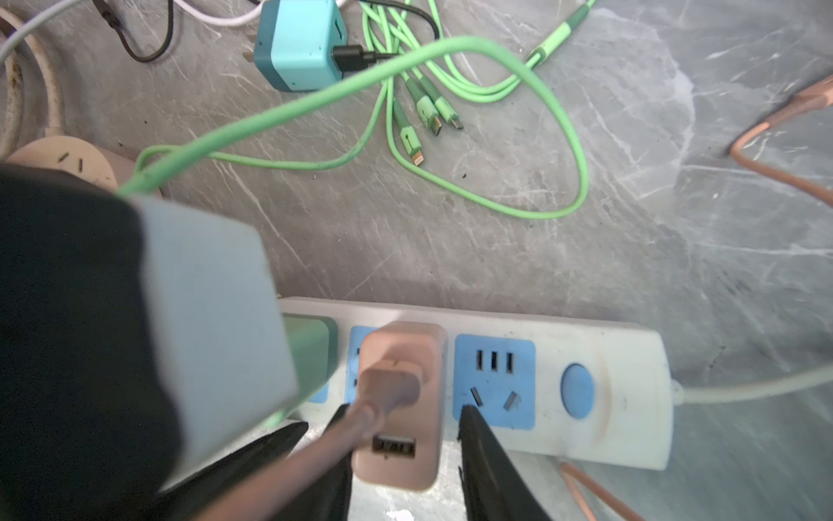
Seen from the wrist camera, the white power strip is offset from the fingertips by 9 centimeters to the right.
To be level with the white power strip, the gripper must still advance 1 centimeter.
